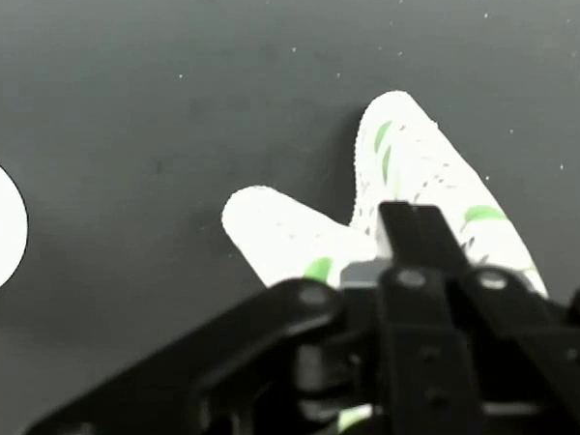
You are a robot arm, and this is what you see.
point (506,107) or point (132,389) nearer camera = point (132,389)
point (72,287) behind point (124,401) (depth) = 319 mm
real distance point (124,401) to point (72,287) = 336 mm
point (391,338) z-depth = 103 mm
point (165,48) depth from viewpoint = 389 mm
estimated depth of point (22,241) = 404 mm
